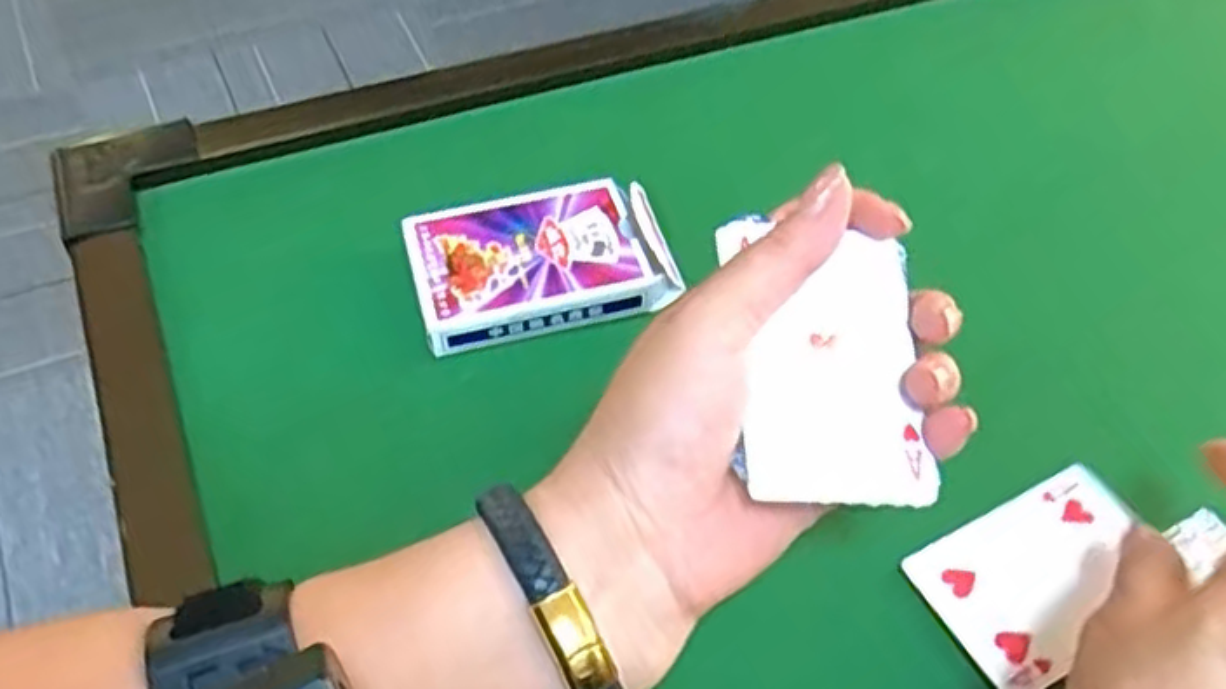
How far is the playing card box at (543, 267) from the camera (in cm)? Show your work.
Endpoints: (416, 294), (666, 240)
Real span ≈ 10.4 cm
Apparent span = √((666 − 416)² + (294 − 240)²) = 256 px
Focal length ≈ 1050 px
Depth = focal length × real span / apparent span = 1050 × 10.4 / 256 = 42.7 cm
